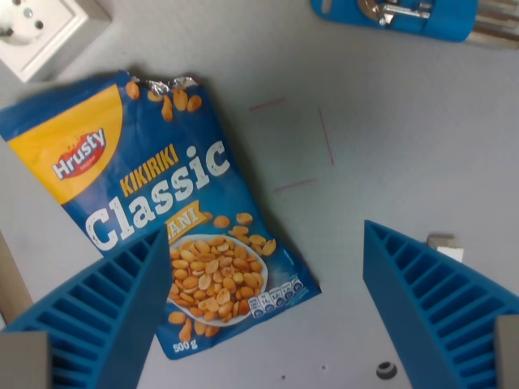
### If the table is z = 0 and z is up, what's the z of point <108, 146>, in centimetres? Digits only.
3.0

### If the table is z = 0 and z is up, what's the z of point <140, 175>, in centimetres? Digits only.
3.2

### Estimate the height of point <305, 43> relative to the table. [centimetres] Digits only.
0.0

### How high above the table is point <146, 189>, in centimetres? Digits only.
3.2

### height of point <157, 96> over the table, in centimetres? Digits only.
3.1

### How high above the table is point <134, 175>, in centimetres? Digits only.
3.1

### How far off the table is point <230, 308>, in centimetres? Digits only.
1.9

